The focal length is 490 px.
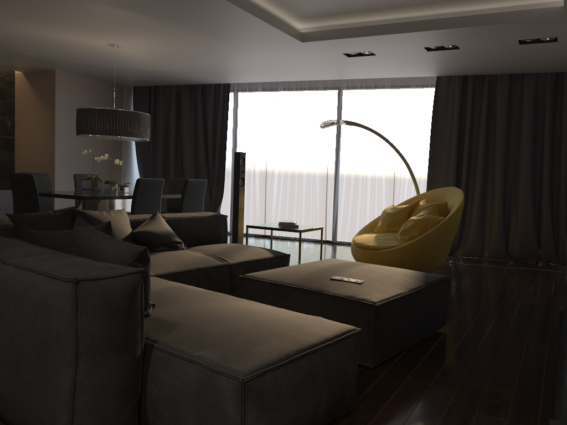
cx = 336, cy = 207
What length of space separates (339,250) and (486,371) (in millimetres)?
4472

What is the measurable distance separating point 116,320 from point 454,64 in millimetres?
5287

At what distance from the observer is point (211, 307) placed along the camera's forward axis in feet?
7.33

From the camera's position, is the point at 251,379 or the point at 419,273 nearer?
the point at 251,379

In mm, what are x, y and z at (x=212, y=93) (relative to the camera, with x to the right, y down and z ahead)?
(-2085, -1924, 8186)

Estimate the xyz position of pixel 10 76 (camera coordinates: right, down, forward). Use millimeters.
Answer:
(-5126, -2057, 7643)

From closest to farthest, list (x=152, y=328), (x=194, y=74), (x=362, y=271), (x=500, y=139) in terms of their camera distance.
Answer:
(x=152, y=328) → (x=362, y=271) → (x=500, y=139) → (x=194, y=74)

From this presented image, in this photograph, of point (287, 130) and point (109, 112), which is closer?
point (109, 112)

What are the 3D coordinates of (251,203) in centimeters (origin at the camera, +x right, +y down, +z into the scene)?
(-145, -7, 829)

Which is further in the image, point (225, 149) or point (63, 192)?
point (225, 149)

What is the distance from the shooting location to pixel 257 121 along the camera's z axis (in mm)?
8165

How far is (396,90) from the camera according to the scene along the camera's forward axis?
7377 millimetres

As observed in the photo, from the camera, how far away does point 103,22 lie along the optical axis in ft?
16.0

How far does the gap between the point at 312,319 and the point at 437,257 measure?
283 centimetres

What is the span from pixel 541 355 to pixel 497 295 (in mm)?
1632

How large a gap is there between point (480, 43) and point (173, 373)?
4.54 m

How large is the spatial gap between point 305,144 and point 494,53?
3437mm

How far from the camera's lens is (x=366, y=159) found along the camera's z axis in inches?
297

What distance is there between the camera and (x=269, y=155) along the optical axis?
812cm

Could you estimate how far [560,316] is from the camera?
3.54m

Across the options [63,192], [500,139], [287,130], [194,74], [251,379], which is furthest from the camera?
[287,130]

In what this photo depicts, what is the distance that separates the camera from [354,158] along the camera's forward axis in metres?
7.64

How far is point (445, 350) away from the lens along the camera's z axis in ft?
9.98
